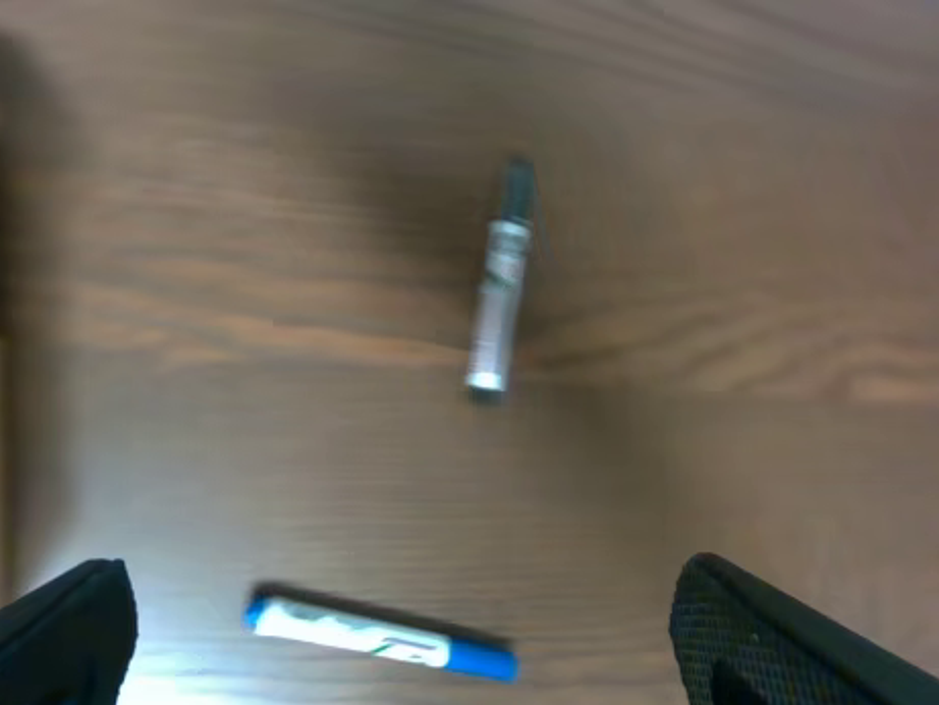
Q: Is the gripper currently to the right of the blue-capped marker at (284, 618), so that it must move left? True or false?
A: true
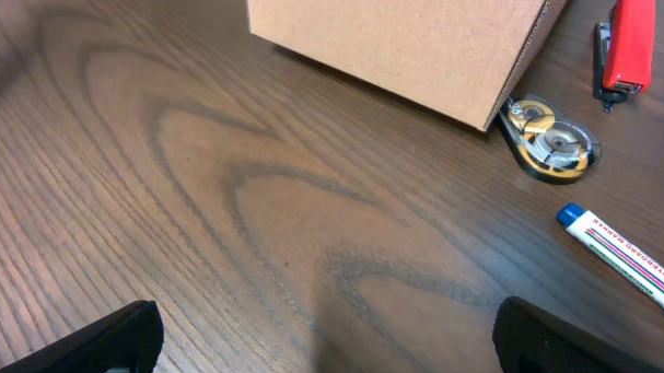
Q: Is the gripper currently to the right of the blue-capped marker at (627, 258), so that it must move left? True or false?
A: false
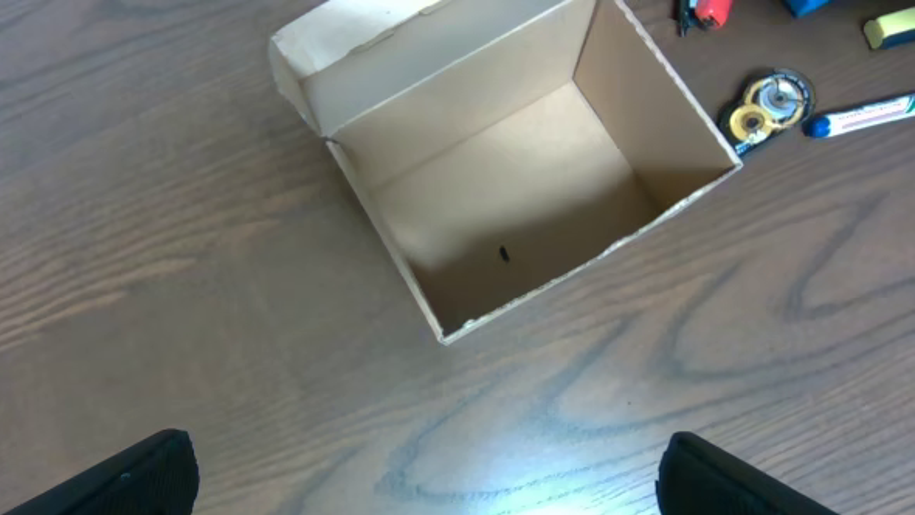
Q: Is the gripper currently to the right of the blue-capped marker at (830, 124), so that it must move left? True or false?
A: false
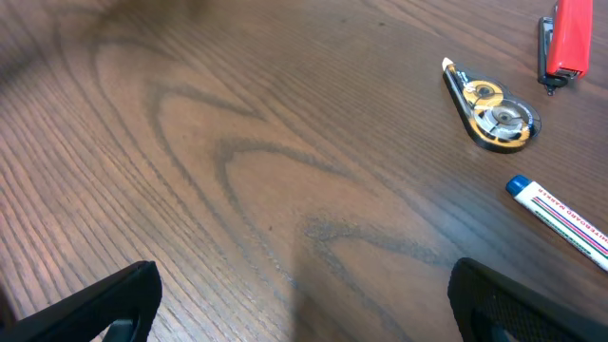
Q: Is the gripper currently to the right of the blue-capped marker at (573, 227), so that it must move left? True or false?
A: false
